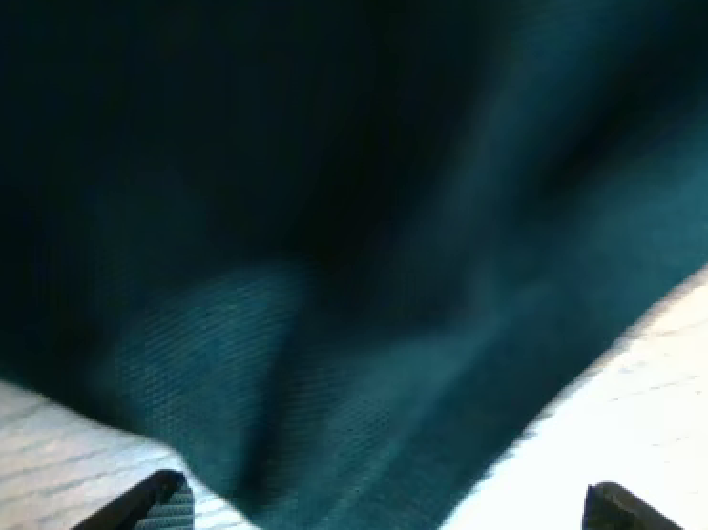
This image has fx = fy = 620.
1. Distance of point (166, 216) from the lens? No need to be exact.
8 cm or so.
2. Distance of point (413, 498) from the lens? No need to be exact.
11 cm or so.
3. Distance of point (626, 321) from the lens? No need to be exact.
10 cm or so.
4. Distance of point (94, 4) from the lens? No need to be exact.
6 cm or so.
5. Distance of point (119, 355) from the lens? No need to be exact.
9 cm or so.
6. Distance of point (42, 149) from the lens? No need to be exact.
7 cm or so.
